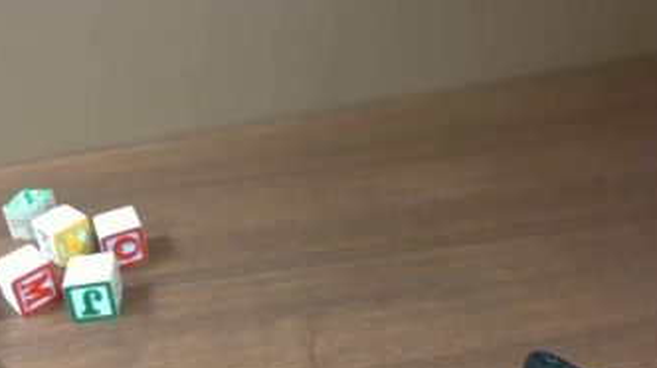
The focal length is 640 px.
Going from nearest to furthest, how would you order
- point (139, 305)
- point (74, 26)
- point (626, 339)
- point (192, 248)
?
point (626, 339) → point (139, 305) → point (192, 248) → point (74, 26)

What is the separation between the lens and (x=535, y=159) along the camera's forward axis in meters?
0.531

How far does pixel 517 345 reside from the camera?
362 millimetres

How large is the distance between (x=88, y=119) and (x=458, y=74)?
1.198ft

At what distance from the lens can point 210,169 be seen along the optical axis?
55.4 cm

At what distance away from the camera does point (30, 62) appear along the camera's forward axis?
1.795 ft

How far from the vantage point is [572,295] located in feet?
1.289

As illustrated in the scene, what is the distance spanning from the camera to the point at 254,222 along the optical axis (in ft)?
1.566

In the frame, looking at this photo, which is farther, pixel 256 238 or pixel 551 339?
pixel 256 238

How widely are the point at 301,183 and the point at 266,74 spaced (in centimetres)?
14.1

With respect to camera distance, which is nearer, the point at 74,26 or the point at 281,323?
the point at 281,323

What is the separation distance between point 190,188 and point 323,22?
203 millimetres

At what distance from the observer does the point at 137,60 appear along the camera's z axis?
22.52 inches

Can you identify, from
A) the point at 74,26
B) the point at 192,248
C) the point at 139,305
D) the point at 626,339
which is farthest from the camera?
the point at 74,26

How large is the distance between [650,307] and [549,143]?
195mm

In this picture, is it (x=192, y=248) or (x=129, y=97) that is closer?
(x=192, y=248)

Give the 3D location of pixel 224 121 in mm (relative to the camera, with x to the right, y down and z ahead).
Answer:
(-103, -61, 625)

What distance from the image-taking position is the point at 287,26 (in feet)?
1.945

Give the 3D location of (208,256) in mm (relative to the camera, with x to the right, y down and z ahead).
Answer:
(-84, 50, 443)

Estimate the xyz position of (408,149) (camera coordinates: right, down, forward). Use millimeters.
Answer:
(64, -30, 558)

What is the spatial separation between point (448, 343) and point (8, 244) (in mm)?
328

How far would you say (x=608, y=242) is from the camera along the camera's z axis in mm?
436

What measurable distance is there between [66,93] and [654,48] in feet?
1.903
